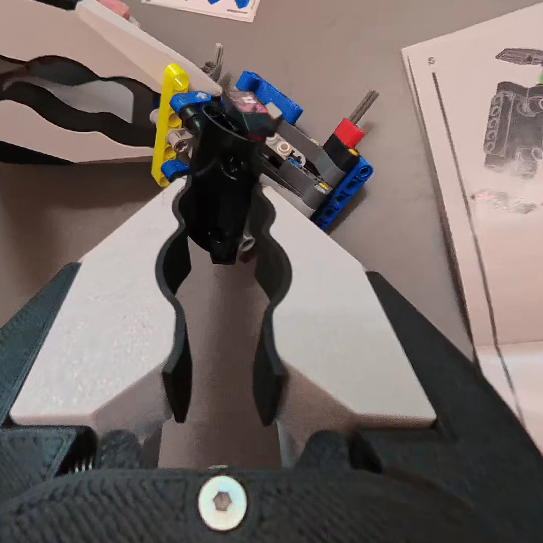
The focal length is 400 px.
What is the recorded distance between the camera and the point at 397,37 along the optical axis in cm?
18.7

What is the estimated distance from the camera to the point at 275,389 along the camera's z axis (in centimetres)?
7.5

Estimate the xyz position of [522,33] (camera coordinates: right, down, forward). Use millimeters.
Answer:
(103, -100, 171)

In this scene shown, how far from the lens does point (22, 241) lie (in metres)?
0.261

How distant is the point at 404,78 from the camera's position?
0.188 meters

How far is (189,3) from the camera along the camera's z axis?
215 millimetres

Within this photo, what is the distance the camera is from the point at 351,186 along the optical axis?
0.574 feet

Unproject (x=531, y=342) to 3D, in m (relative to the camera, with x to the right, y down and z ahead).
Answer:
(0.102, 0.026, 0.181)

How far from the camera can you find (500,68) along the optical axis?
0.172 metres

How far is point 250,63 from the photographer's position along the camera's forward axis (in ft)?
0.681

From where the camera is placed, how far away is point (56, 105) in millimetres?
168

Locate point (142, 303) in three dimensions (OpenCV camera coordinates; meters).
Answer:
(-0.027, 0.006, 0.082)
